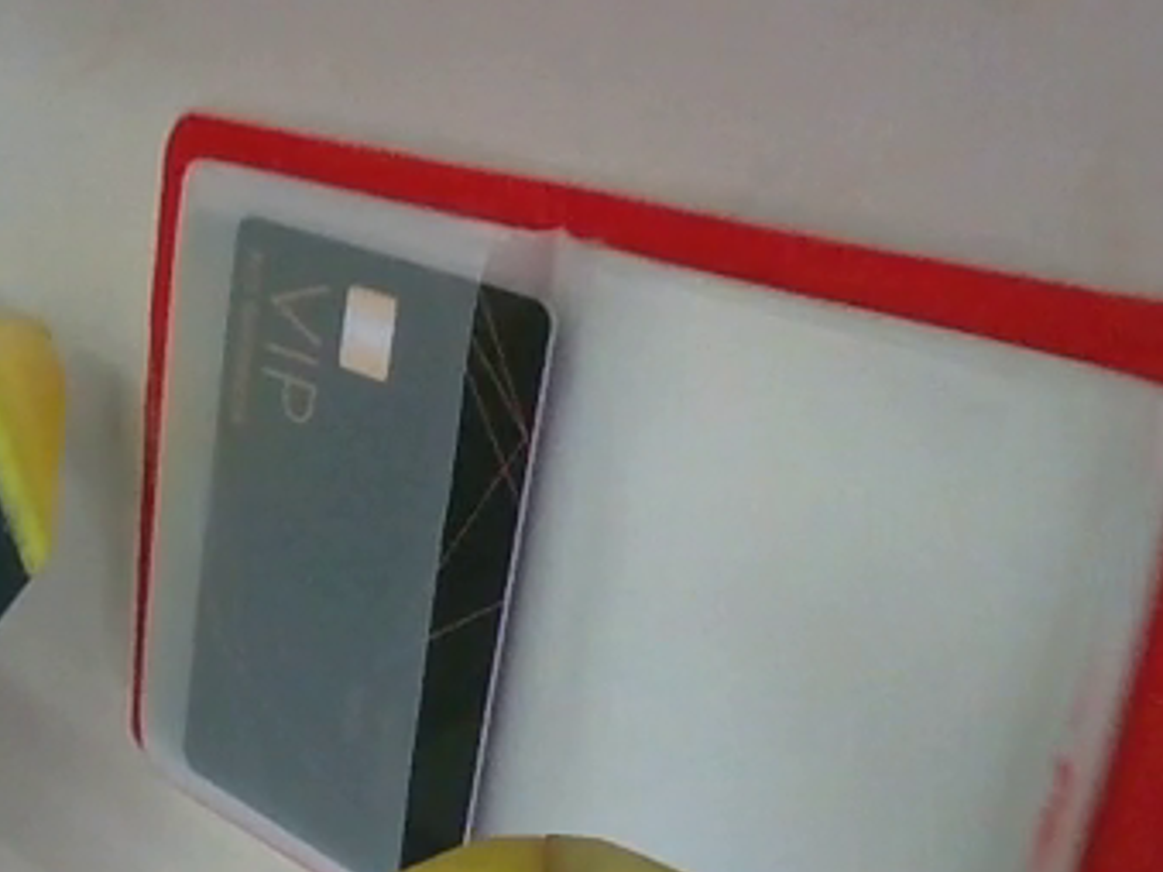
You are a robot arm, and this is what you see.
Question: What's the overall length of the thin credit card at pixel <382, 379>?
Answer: 87mm

